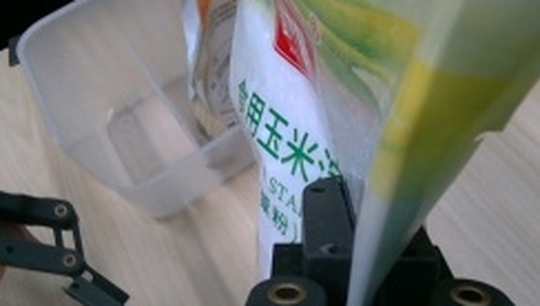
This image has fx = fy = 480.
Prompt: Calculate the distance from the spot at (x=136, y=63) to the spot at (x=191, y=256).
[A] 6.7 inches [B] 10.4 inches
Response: A

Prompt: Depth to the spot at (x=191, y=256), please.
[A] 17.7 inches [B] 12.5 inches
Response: B

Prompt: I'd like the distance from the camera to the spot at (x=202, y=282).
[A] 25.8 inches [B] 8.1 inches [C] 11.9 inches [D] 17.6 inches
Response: C

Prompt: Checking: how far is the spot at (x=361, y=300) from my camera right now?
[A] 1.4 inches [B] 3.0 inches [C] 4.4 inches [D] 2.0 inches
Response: B

